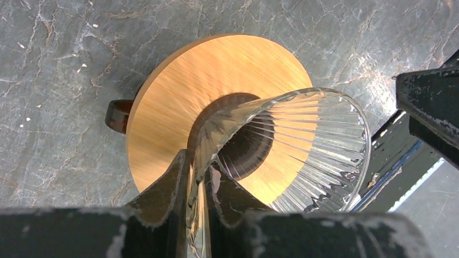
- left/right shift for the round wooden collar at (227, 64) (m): right by 0.016
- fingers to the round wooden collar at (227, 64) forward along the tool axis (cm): 3.3
